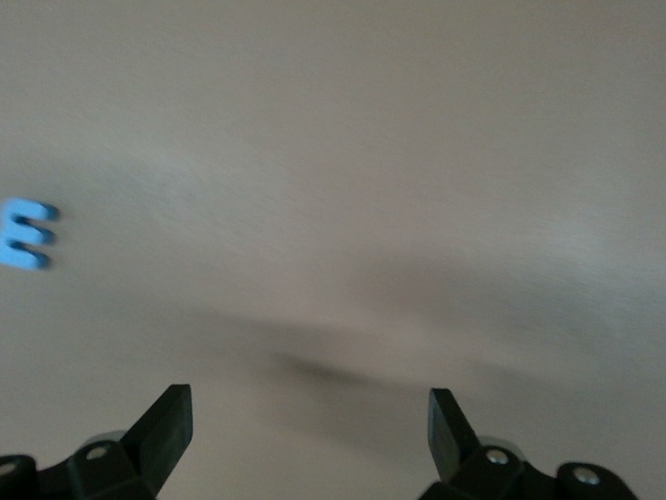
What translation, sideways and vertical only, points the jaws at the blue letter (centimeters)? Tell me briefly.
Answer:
The offset is 15.8 cm to the left and 6.9 cm up.
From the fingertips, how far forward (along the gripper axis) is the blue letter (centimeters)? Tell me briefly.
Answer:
I'd say 5.9 cm.
